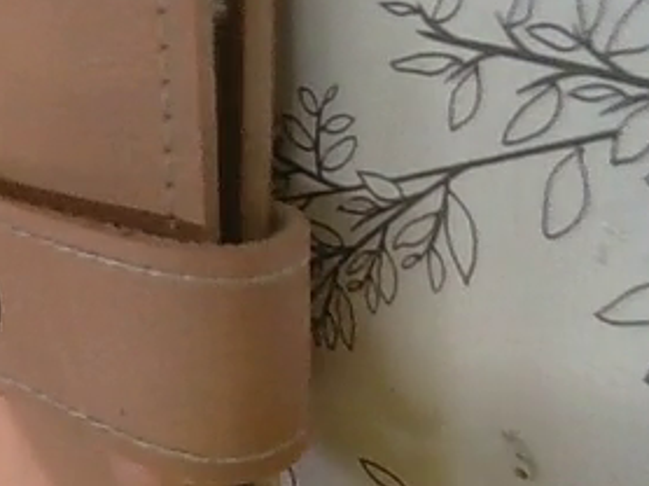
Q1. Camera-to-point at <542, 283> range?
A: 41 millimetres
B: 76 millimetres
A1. B

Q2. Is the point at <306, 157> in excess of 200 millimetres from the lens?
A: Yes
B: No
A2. B

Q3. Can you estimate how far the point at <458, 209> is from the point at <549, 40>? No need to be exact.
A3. 16 millimetres

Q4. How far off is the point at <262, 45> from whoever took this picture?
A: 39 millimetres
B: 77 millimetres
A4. B

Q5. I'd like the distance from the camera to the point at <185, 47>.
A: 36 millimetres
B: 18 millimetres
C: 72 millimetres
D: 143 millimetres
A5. C

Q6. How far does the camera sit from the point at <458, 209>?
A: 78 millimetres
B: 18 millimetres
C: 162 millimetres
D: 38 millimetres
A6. A

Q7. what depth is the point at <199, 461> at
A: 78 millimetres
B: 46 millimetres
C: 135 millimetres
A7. A

